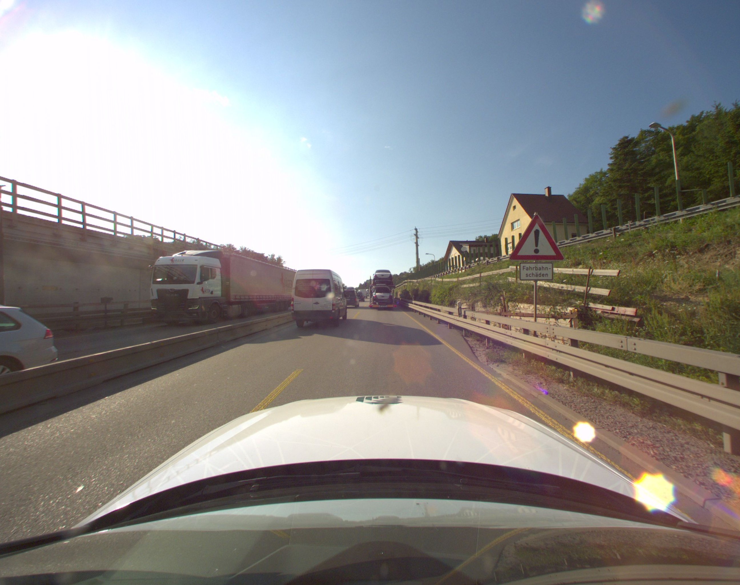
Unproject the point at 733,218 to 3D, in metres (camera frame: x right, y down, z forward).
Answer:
(11.32, -2.24, 8.74)

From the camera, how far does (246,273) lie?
18460 millimetres

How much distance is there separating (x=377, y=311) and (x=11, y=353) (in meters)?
20.6

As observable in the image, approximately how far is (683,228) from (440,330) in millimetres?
9445

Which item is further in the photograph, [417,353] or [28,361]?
[417,353]

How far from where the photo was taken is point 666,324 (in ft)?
17.8

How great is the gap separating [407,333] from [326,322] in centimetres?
387

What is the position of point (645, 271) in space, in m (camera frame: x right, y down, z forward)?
(7.19, -0.50, 7.36)

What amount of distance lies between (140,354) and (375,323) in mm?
9918

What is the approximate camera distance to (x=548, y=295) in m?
8.27

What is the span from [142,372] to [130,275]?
17137mm

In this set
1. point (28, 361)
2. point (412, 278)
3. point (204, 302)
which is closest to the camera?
point (28, 361)

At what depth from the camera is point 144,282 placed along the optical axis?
19.2 meters

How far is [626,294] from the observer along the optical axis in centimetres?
709

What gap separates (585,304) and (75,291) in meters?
22.9

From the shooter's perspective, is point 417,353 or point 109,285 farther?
point 109,285

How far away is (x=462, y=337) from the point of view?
9.57m

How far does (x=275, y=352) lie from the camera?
724cm

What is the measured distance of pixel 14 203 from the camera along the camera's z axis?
6.72 m

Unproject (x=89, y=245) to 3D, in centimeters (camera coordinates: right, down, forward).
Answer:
(-1517, -238, 1469)

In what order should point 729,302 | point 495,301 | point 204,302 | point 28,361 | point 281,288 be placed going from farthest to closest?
1. point 281,288
2. point 204,302
3. point 495,301
4. point 729,302
5. point 28,361

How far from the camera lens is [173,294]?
13.6 metres

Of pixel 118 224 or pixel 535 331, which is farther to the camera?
pixel 118 224
